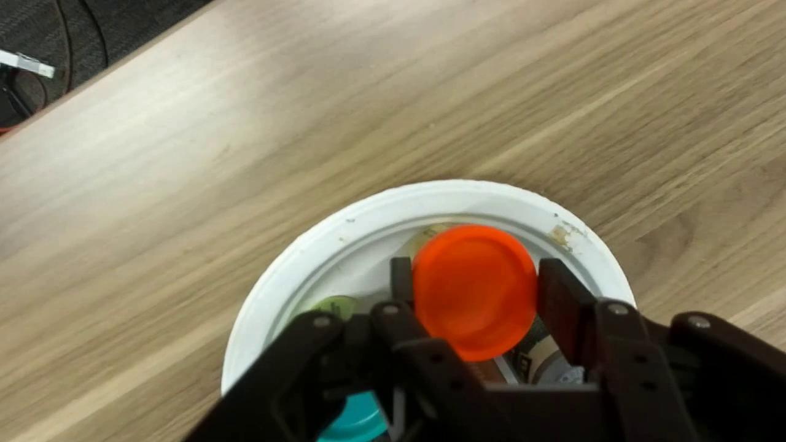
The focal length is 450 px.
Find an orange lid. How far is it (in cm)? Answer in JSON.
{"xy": [473, 266], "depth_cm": 16.7}
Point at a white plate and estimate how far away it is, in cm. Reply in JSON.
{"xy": [331, 264], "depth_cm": 21.3}
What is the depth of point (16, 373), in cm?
22.4
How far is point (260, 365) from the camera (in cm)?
10.1
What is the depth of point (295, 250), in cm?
20.2
